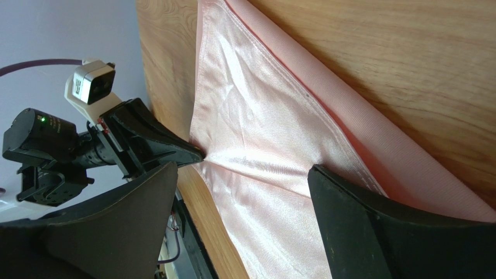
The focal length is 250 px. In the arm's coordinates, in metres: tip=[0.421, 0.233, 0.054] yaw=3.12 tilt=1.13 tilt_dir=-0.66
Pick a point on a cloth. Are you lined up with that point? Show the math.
Cloth: at (283, 120)
Going straight down, the gripper lands at: (292, 155)
Offset right in the image ≈ -0.009 m
Offset up in the image ≈ 0.022 m
Image right, in the arm's axes = (cos(yaw), sin(yaw)) = (cos(3.12), sin(3.12)) = (-1.000, 0.022)
Image up, in the arm's axes = (-sin(yaw), cos(yaw)) = (-0.022, -1.000)
Move = offset right · image right + offset up · image up = -0.009 · (-1.000, 0.022) + 0.022 · (-0.022, -1.000) = (0.009, -0.022) m
New position = tip + move = (0.421, 0.233) + (0.009, -0.022) = (0.430, 0.211) m
Distance to move = √(0.009² + (-0.022)²) = 0.024 m
Lined up (within 0.02 m)? 0.024 ≥ 0.02, so no
